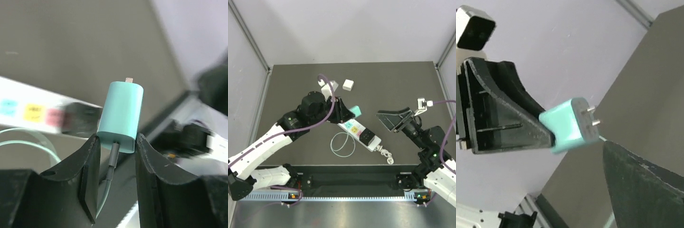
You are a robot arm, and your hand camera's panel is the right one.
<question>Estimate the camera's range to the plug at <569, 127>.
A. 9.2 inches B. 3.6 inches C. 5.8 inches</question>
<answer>A</answer>
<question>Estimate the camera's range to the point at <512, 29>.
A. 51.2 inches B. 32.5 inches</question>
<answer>B</answer>
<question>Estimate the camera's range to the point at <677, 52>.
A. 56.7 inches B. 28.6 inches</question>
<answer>B</answer>
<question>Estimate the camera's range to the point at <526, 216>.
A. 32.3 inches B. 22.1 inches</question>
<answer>B</answer>
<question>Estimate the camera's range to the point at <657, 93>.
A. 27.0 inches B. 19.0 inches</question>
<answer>A</answer>
